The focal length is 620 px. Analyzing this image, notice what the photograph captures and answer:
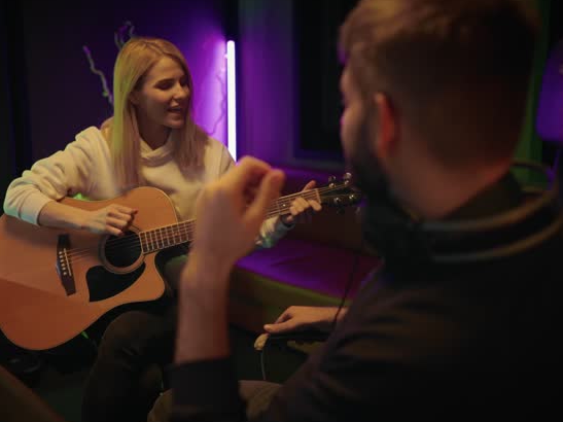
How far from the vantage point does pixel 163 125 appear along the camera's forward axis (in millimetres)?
2361

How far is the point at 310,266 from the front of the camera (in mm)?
3175

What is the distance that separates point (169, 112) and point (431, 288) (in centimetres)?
172

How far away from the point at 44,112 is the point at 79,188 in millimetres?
1731

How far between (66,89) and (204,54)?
1.02 m

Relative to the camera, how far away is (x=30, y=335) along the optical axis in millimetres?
2137

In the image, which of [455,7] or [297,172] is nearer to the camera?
[455,7]

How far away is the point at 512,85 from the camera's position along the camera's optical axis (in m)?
0.74

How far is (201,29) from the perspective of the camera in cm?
433

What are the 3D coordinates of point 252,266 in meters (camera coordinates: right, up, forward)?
(-0.15, -0.29, 3.23)

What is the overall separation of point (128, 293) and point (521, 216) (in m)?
1.68

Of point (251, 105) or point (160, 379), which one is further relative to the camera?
point (251, 105)

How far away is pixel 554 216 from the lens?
780mm

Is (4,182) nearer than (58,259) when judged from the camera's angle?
No

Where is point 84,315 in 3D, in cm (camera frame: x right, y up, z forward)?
(-69, -37, 215)

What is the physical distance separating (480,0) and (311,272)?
2411 millimetres

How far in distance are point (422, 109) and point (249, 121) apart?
148 inches

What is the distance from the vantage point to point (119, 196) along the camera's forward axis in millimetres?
2252

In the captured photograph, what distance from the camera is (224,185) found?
84 centimetres

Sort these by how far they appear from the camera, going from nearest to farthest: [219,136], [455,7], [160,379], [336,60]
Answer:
[455,7]
[160,379]
[336,60]
[219,136]

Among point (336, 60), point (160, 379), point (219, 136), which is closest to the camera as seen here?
point (160, 379)

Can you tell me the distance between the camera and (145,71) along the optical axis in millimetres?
2255

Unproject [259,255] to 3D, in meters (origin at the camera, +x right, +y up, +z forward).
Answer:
(-0.12, -0.25, 3.44)
